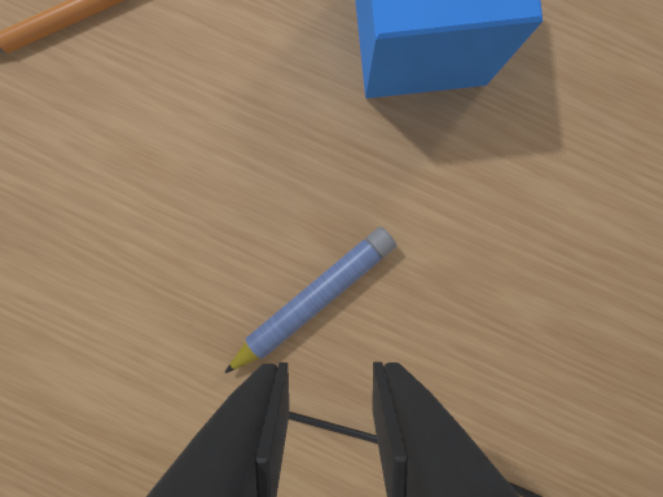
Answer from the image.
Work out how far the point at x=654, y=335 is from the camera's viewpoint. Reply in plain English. Seen from the camera, the point at x=654, y=335 lies at a depth of 192 mm.
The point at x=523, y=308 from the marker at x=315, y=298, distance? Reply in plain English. As the crow flies, the point at x=523, y=308 to the marker at x=315, y=298 is 96 mm.
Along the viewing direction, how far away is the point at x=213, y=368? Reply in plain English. The point at x=213, y=368 is at a depth of 195 mm.
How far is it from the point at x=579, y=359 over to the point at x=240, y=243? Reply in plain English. The estimated distance from the point at x=240, y=243 to the point at x=579, y=359 is 164 mm.
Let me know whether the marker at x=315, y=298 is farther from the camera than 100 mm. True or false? True.
